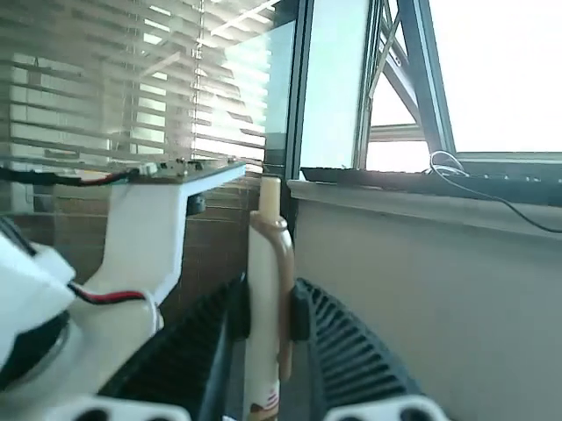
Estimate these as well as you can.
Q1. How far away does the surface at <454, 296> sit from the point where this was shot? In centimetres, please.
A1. 48.3 centimetres

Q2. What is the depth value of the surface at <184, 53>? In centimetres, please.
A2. 57.6 centimetres

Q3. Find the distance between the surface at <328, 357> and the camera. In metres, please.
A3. 0.090 metres

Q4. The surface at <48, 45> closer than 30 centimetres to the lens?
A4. no

